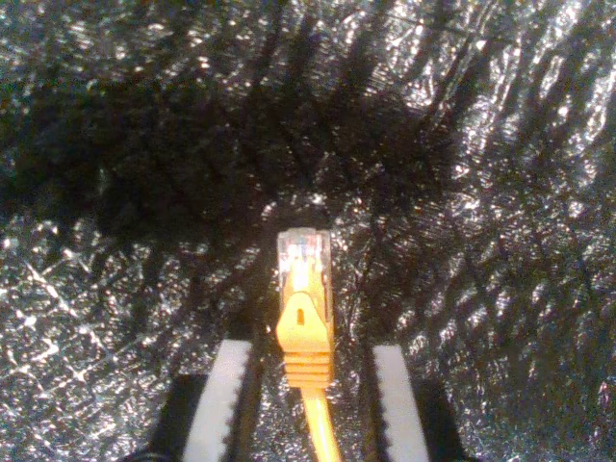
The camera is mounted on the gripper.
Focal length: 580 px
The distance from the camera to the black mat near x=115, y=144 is 4.8 inches.
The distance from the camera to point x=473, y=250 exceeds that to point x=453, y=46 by 0.9 inches.
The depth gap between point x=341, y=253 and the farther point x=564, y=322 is 0.9 inches.
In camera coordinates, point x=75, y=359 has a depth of 5.6 inches.
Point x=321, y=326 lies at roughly 5.3 inches from the camera.
